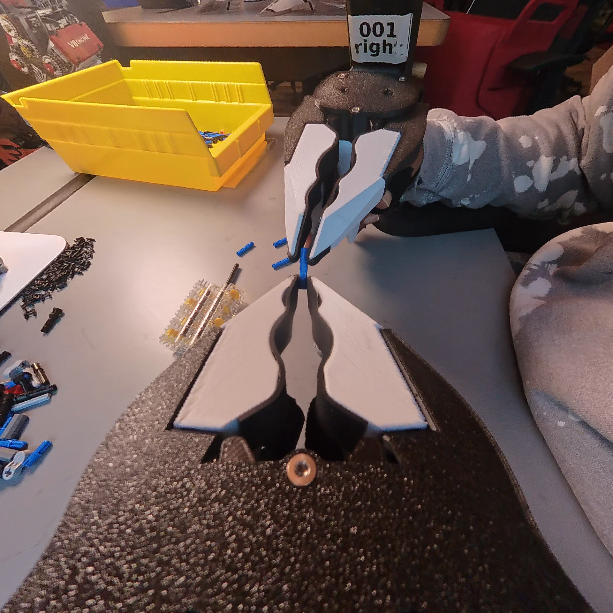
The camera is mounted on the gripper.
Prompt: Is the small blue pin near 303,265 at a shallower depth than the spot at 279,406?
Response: no

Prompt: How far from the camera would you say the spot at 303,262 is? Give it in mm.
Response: 147 millimetres

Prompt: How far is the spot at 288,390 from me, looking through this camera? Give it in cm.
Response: 19.9 centimetres

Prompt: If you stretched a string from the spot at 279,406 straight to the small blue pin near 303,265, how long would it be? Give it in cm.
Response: 9.1 centimetres

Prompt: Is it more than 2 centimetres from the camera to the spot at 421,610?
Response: yes

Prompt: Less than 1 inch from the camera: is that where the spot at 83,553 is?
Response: no

